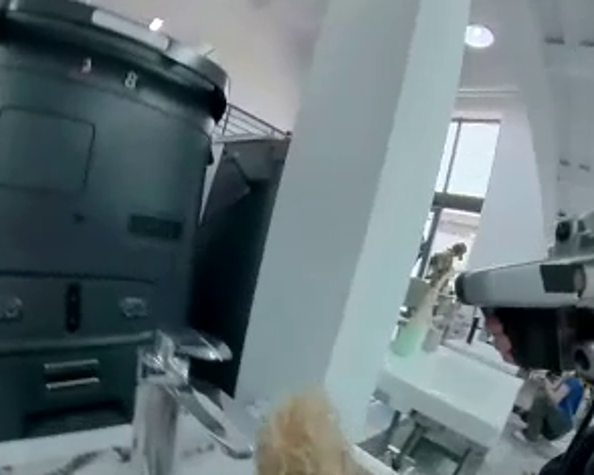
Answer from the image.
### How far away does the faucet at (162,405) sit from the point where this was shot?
Roughly 7.6 in.

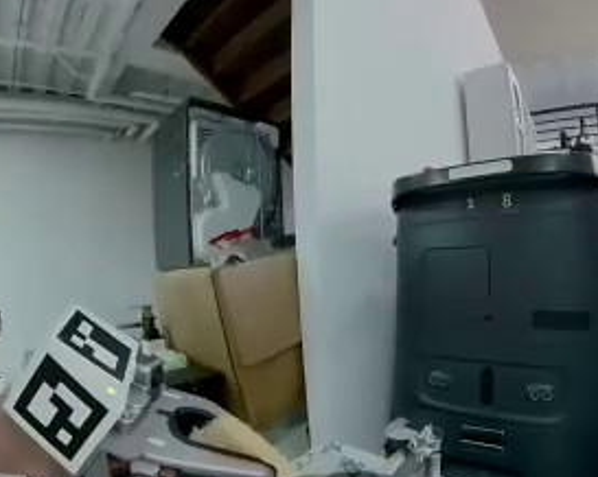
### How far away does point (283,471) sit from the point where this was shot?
Roughly 8.7 in.

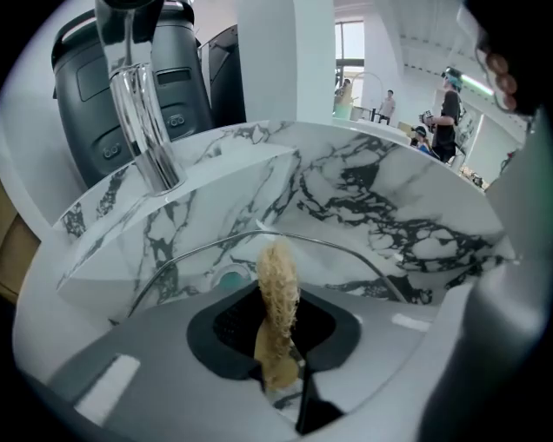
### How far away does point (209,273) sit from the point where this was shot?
Roughly 7.2 in.

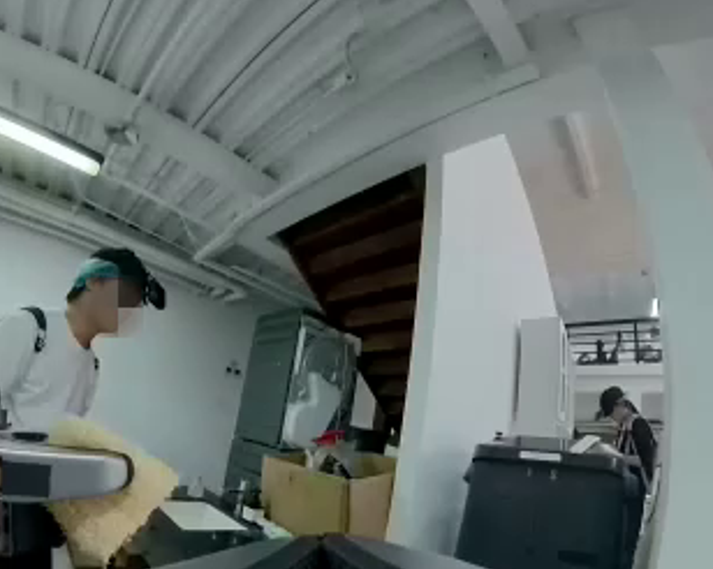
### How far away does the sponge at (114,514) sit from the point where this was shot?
Roughly 6.3 in.

